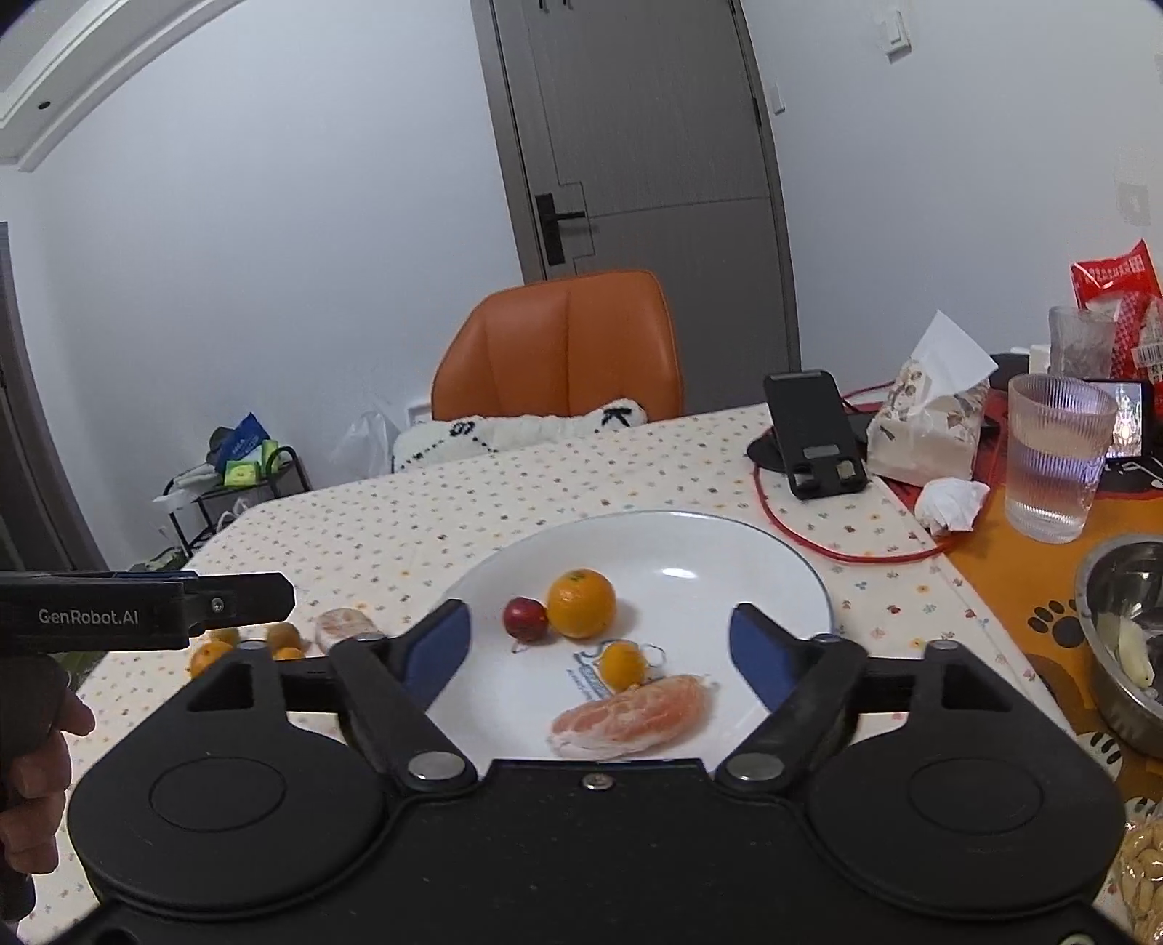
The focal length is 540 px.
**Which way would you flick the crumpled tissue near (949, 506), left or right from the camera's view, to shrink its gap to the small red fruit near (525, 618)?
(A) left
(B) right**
A

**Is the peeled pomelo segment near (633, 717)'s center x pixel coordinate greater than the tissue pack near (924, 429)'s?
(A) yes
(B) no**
B

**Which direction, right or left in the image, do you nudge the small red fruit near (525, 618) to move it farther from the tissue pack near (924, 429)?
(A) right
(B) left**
B

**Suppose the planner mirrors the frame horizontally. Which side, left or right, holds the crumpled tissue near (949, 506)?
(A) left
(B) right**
A

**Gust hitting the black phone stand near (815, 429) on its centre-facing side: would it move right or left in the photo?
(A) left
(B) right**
B

